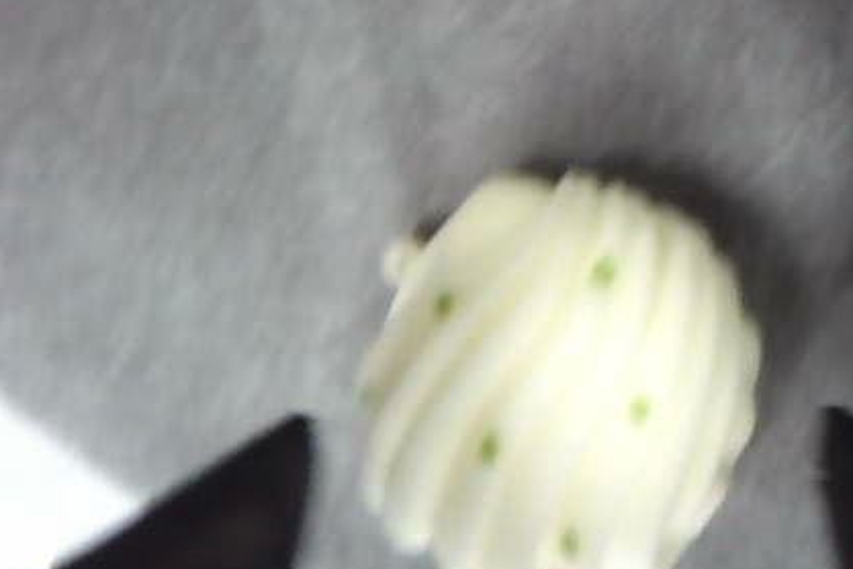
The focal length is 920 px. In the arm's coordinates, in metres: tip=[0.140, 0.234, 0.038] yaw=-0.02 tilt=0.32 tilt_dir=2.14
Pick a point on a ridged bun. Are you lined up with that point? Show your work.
Ridged bun: at (559, 389)
Spot straight below the gripper: (572, 441)
Gap right in the picture: about 0.000 m
Gap up in the picture: about 0.011 m
Picture right, in the arm's axes = (cos(yaw), sin(yaw)) = (cos(-0.02), sin(-0.02)) = (1.000, -0.020)
Picture up, in the arm's axes = (-sin(yaw), cos(yaw)) = (0.020, 1.000)
Move = gap right * picture right + gap up * picture up = 0.000 * (1.000, -0.020) + 0.011 * (0.020, 1.000) = (0.000, 0.011) m
Goal = tip + move = (0.140, 0.234) + (0.000, 0.011) = (0.140, 0.245) m
Length of the move = sqrt(0.000^2 + 0.011^2) = 0.011 m
Lined up (within 0.02 m)? 0.011 < 0.02, so yes
